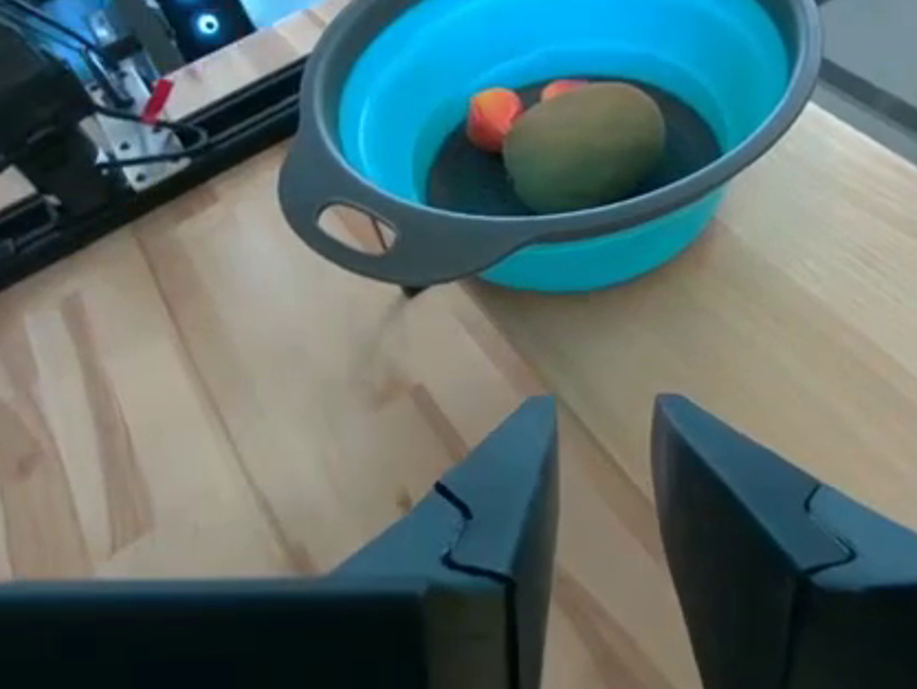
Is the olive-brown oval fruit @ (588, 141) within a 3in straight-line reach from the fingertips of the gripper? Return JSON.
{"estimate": false}
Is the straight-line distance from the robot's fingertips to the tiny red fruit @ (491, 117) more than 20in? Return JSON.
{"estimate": false}
